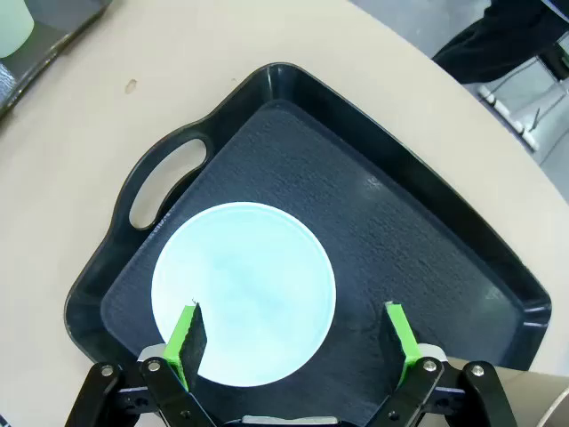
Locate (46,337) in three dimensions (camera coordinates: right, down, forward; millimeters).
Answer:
(-212, 102, 212)

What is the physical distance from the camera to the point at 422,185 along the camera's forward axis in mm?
263

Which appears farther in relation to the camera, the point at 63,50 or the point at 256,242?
the point at 63,50

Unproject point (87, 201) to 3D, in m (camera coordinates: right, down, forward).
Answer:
(-0.171, -0.016, 0.237)

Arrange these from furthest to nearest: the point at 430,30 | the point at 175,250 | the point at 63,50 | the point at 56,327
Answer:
the point at 430,30, the point at 63,50, the point at 56,327, the point at 175,250

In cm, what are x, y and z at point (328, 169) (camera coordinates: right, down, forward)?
(3.3, -4.3, 26.6)

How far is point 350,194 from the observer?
0.265 m

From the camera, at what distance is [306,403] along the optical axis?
231 millimetres

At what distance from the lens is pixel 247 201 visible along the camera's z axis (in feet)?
0.827

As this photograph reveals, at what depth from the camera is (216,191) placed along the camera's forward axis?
25.0 centimetres

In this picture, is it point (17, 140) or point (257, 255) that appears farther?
point (17, 140)

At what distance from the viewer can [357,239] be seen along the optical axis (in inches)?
10.20

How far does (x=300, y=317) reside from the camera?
19.1 cm

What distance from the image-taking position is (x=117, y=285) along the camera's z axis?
0.227 m

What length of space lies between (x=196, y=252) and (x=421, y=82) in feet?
0.928

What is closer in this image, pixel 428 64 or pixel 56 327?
pixel 56 327

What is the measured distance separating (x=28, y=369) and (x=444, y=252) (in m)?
0.401

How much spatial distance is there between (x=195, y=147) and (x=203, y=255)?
0.109m

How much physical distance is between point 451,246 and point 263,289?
0.183 meters

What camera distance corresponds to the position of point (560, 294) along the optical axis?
293 millimetres

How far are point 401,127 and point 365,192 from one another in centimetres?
8.1

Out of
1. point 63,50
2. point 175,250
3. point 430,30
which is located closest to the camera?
point 175,250

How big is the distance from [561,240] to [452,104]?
225mm
